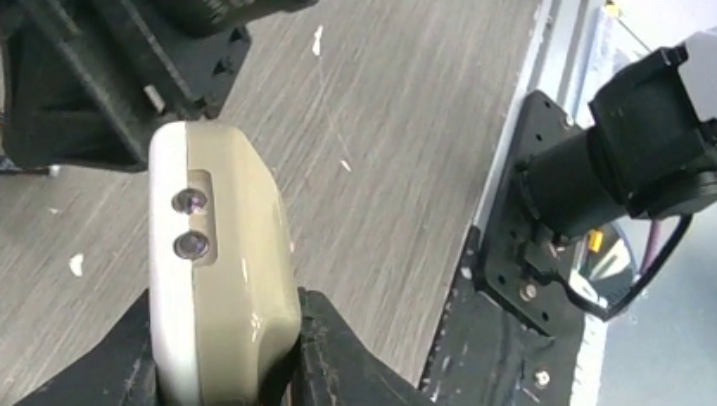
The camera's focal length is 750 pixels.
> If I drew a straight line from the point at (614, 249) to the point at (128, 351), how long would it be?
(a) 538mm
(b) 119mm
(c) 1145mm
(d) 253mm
a
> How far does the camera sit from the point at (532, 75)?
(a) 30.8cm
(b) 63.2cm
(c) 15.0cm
b
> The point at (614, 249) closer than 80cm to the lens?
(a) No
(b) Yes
b
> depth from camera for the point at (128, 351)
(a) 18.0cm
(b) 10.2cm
b
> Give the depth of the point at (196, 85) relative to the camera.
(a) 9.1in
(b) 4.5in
a
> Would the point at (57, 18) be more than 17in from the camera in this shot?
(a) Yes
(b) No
b
